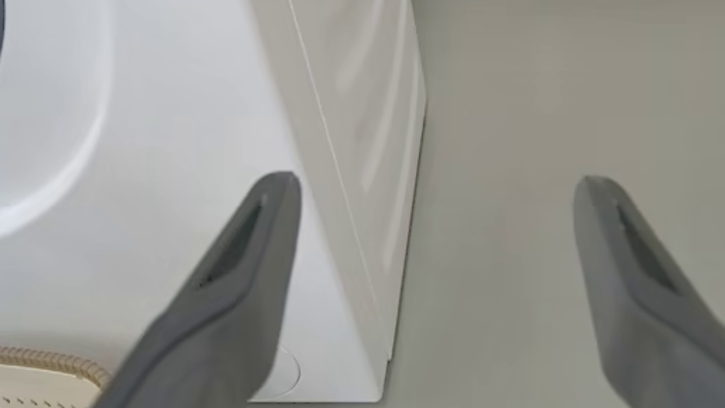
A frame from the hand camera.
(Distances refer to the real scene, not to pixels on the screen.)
pixel [501, 283]–pixel [406, 64] distance ... 24.3 cm
pixel [708, 51] / pixel [333, 384] distance ... 60.3 cm
pixel [501, 283] depth (from camera) ... 63.9 cm
measured distance pixel [432, 31] to pixel [395, 237] ... 44.7 cm
farther target (pixel [432, 31], pixel [406, 64]) ... pixel [432, 31]
